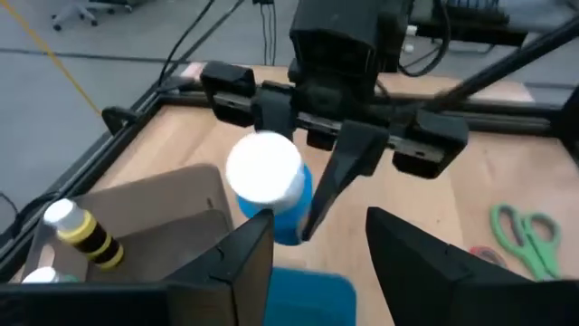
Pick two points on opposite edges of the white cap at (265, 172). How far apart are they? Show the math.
Real size ≈ 2.6 cm
Edge pixels: (251, 201), (283, 137)
Size in the image = √((283 - 251)² + (201 - 137)²) = 72 px
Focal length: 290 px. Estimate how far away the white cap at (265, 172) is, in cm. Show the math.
Depth = focal length · real size / size in the image = 290 · 2.6 / 72 = 10.5 cm
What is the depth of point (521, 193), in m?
0.40
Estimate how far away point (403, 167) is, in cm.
22.2
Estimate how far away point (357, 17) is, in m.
0.15
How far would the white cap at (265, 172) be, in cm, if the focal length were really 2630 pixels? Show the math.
Depth = focal length · real size / size in the image = 2630 · 2.6 / 72 = 95.0 cm
